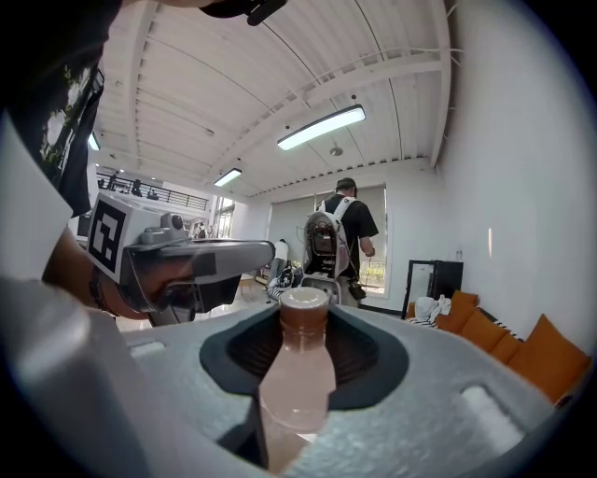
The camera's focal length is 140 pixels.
Camera-wise, the point at x=345, y=112 or the point at x=251, y=291, which is closer? Answer: point at x=345, y=112
Compare the depth of the point at x=355, y=118 and the point at x=407, y=182; which is closer to the camera? Answer: point at x=355, y=118
How much farther than the point at x=231, y=164 is the point at x=242, y=175 from the camera, in meters? Number only. Answer: 0.57
Work out how far the point at x=299, y=183 is from the camera's viewpoint. Report lengths in meters. Number only. Answer: 4.08
How far does the point at x=251, y=291 sit from the point at x=345, y=112, in meters? Number only. Answer: 4.02
